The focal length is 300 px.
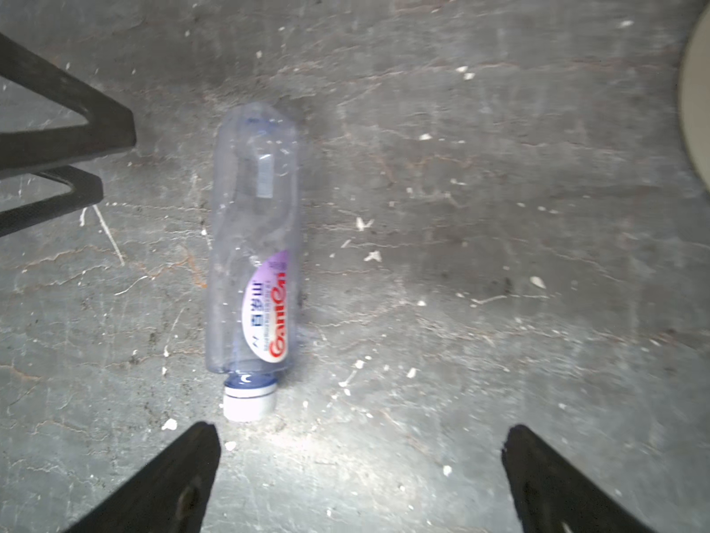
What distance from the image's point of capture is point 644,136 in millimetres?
193

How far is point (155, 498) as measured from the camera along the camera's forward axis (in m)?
0.067

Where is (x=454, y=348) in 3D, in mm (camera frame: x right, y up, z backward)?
(67, -52, -202)

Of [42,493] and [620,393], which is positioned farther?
[42,493]

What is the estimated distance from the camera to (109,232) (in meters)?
0.258

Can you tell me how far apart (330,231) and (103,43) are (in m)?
0.273

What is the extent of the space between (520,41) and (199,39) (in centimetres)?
25.8

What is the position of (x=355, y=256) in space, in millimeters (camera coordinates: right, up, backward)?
(0, 6, -219)

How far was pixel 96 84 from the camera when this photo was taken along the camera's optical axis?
0.899 feet

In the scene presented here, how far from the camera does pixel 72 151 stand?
11.2cm

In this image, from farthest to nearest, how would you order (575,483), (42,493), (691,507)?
(42,493)
(691,507)
(575,483)

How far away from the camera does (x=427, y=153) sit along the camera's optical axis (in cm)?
21.6

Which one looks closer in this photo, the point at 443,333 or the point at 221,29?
the point at 443,333

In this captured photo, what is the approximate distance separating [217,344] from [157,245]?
0.122 metres

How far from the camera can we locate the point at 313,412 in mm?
215

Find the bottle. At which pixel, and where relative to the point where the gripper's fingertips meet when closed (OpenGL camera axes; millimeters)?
[254, 258], offset (-60, 55, -82)

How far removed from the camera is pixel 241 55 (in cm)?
25.0

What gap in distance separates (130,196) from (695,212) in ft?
1.353
